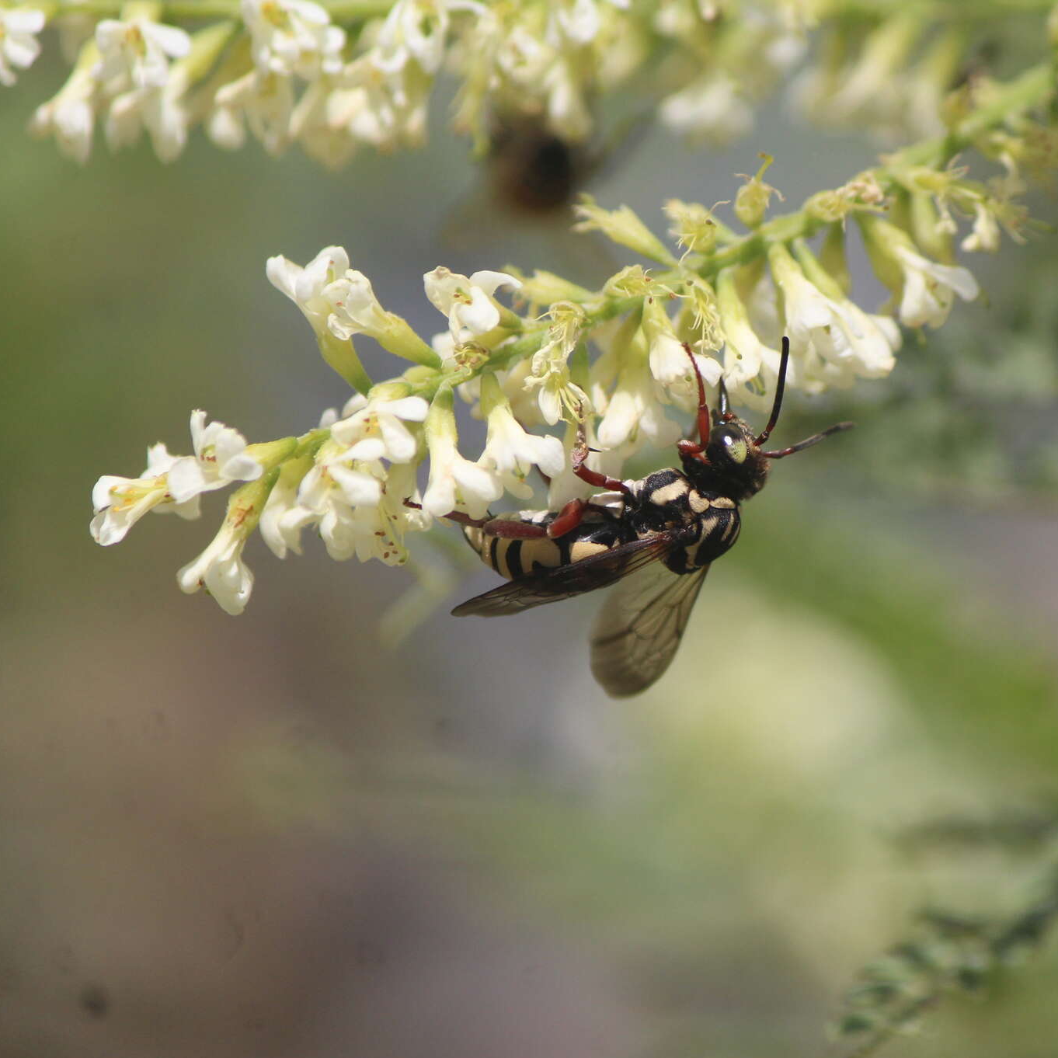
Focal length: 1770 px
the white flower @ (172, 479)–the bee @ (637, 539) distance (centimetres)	1.9
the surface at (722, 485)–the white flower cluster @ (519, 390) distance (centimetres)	1.1
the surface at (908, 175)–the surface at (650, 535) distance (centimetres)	1.7
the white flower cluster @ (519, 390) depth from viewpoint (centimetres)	6.3
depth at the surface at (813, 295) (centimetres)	6.2
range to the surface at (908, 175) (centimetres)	6.3
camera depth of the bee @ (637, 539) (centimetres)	7.0
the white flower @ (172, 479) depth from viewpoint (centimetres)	5.8
